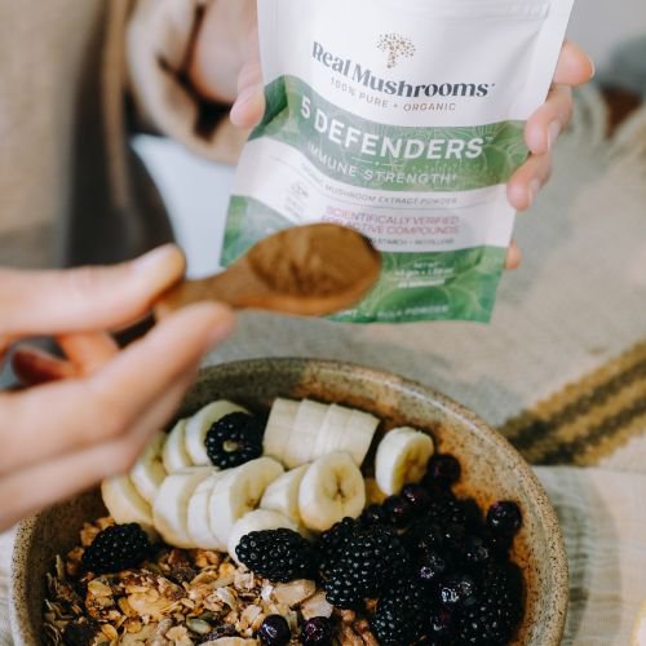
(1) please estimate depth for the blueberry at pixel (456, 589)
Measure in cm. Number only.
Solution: 43.6
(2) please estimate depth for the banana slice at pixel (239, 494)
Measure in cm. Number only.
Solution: 46.3
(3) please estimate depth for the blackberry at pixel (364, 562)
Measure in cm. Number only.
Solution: 43.2
